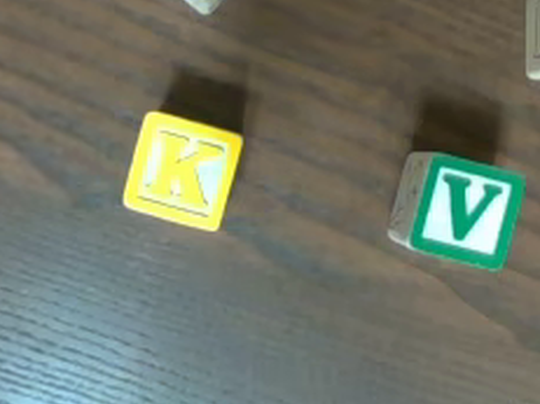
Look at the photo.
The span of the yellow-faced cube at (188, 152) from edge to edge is 0.030 metres.
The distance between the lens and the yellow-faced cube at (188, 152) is 0.226 metres.
